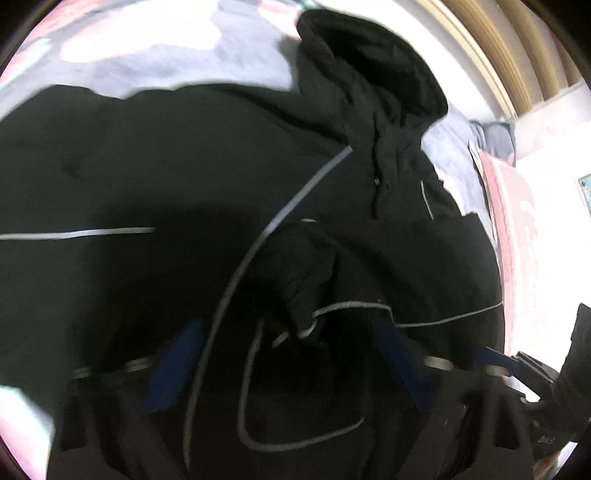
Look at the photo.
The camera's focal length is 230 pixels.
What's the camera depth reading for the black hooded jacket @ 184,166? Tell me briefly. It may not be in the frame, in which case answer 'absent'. 120mm from the camera.
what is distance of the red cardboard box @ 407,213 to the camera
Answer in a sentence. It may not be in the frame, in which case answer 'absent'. absent
